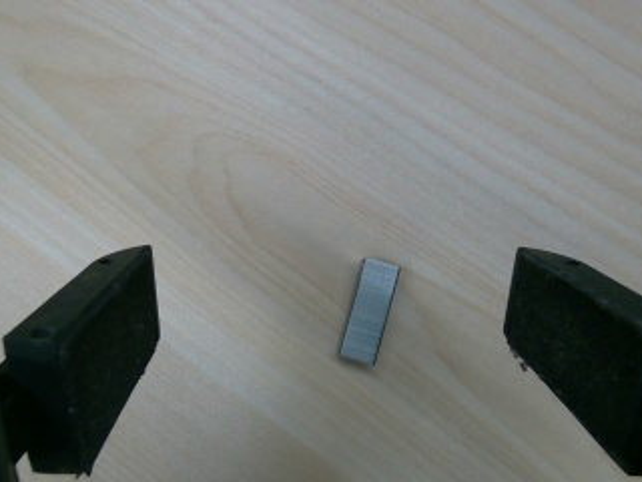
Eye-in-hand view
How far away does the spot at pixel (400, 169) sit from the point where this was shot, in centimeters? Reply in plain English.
Maybe 16.2 cm.

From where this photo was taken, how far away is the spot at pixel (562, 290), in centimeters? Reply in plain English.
Roughly 8.3 cm.

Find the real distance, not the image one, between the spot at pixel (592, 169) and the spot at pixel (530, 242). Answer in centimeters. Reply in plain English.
I'd say 3.5 cm.

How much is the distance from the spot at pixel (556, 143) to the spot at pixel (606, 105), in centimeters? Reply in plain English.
They're about 2.3 cm apart.

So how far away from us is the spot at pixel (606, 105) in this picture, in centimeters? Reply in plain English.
It's roughly 16.5 cm from the lens.

